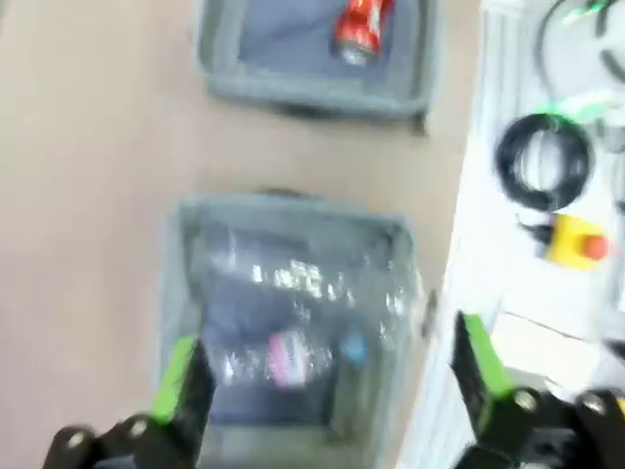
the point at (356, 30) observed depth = 403 mm.
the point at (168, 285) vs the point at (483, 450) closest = The point at (483, 450).
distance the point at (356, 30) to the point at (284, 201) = 189 mm.
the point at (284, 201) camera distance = 365 mm.
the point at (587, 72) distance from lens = 508 mm.
